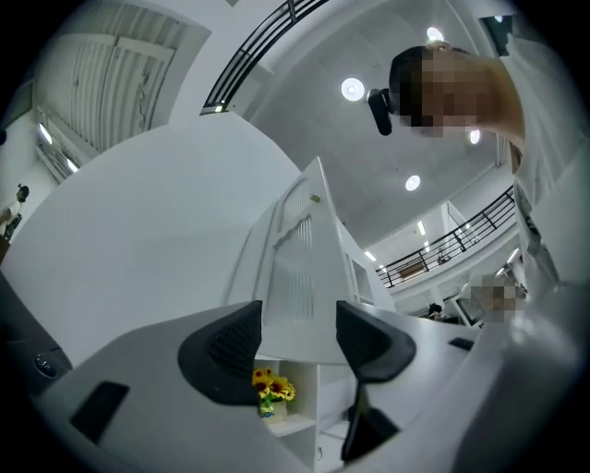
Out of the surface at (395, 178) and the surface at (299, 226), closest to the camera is the surface at (299, 226).
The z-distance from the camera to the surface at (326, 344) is 0.16 meters.
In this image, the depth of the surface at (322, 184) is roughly 0.37 meters.
